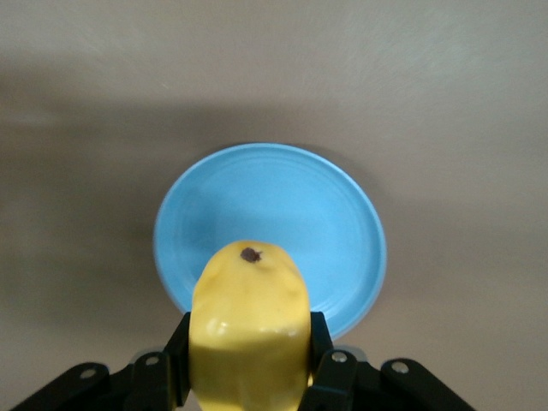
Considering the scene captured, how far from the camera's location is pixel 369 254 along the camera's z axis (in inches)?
10.98

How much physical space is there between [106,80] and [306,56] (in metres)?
0.17

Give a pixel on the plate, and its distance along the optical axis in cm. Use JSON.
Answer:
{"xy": [343, 214], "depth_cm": 27.7}

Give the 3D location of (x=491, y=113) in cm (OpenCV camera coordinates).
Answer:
(16.3, -7.1, 24.9)

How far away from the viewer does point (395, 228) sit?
0.943 feet

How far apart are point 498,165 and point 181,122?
0.26 metres

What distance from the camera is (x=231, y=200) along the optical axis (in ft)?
0.95

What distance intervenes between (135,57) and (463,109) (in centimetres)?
26.0

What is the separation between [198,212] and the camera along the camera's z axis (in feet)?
0.96

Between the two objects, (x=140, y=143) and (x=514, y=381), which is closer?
(x=140, y=143)

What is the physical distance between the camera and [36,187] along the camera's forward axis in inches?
12.42

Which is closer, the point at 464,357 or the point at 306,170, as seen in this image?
the point at 306,170

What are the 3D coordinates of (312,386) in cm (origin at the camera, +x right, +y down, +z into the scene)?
(1.0, 5.1, 9.3)

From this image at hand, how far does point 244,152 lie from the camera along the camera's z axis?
0.873 feet

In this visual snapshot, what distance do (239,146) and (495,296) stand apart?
264 mm

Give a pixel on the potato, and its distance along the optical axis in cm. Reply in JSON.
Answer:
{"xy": [250, 330], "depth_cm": 11.0}

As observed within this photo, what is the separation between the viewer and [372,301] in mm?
285

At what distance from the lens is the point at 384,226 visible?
288 mm

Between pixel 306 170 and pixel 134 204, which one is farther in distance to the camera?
pixel 134 204
